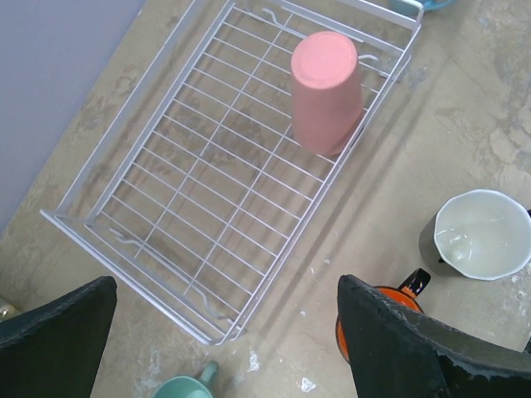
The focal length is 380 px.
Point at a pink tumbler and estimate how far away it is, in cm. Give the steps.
Location: (328, 102)
Opposite edges: (292, 94), (361, 92)
Size in pixels = sqrt((361 - 292)**2 + (94 - 92)**2) = 69 px
Actual size ~ 6.7 cm
Distance from the camera = focal length * actual size / size in pixels = 380 * 6.7 / 69 = 36.9 cm
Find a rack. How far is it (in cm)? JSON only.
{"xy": [195, 208], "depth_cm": 53.0}
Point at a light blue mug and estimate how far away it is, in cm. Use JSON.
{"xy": [430, 4], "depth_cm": 49.4}
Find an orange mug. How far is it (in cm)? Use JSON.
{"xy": [407, 294], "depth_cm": 36.8}
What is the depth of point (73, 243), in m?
0.56
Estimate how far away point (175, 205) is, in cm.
53.8
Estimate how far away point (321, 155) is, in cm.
49.7
